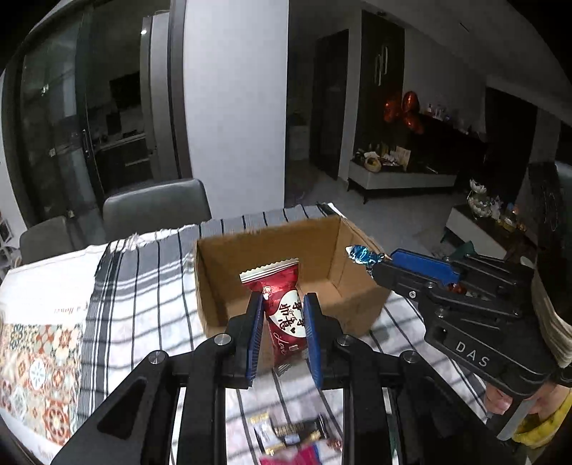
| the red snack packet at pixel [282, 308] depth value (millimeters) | 113 |
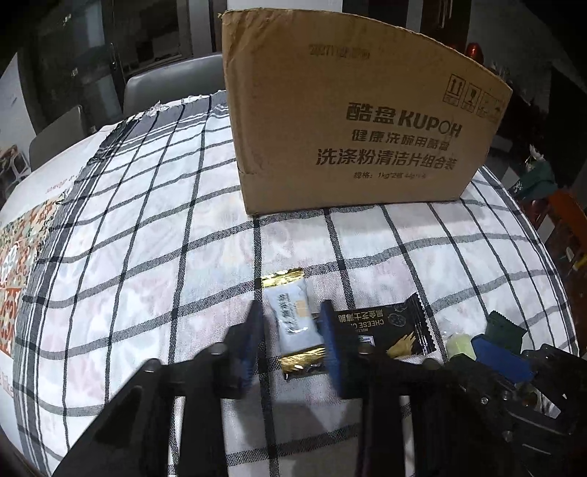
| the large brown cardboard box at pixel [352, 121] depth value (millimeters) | 117 |
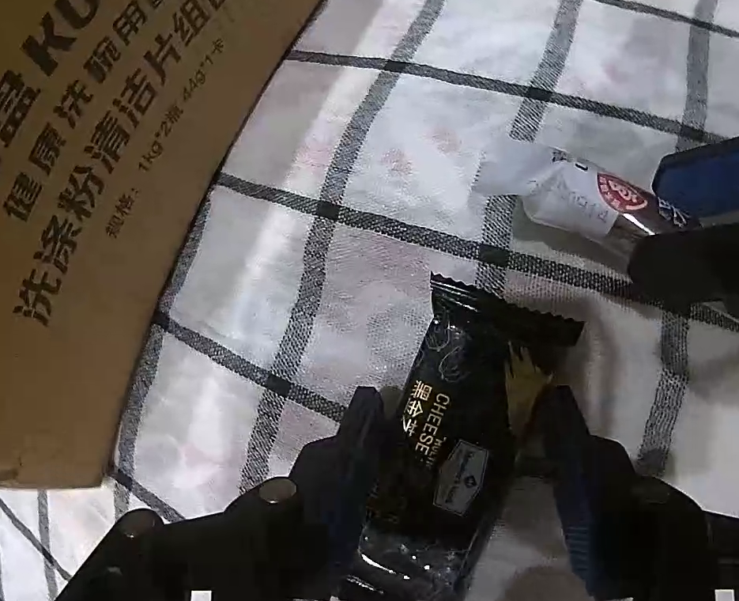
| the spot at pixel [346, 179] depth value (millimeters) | 154 |
